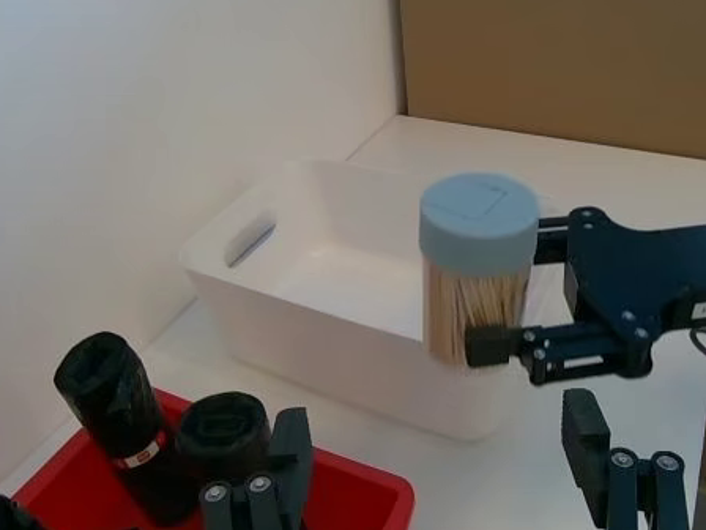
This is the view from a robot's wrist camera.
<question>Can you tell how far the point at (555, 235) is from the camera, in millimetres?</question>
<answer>Depth: 299 mm.</answer>
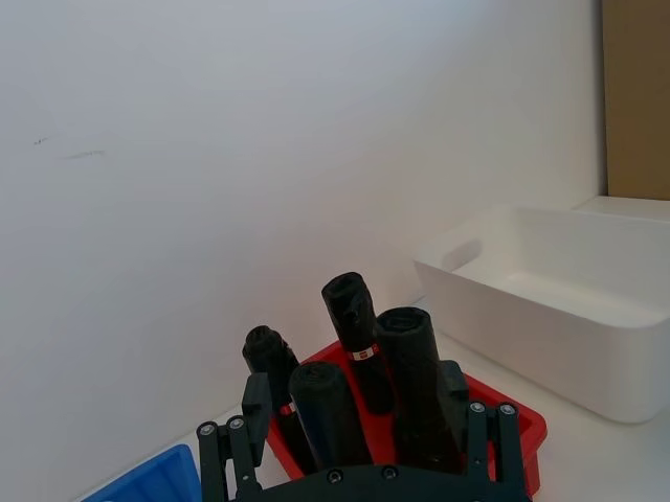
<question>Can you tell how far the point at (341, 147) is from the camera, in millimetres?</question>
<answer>Depth: 548 mm.</answer>
